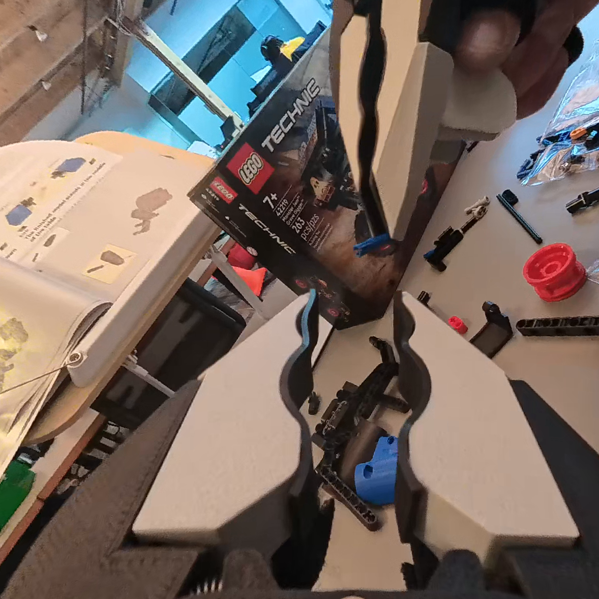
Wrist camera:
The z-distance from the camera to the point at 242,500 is 0.066 meters.
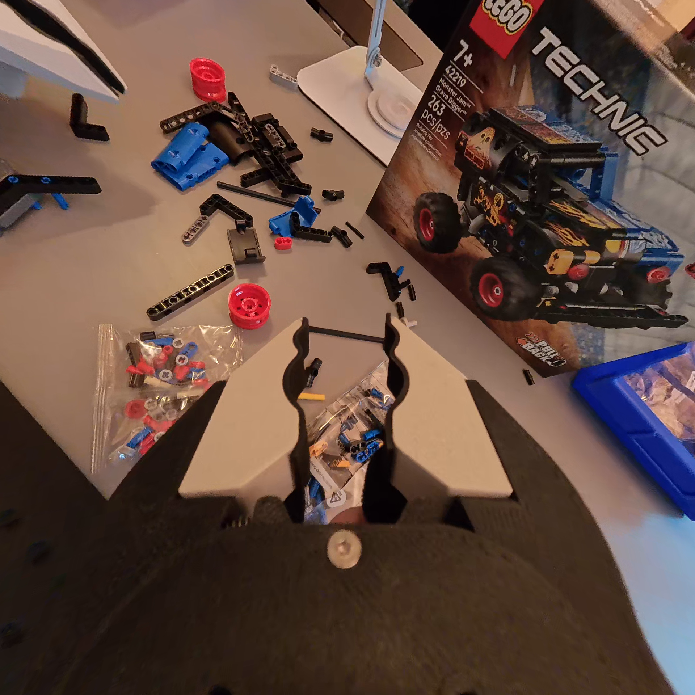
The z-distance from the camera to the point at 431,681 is 0.037 meters.
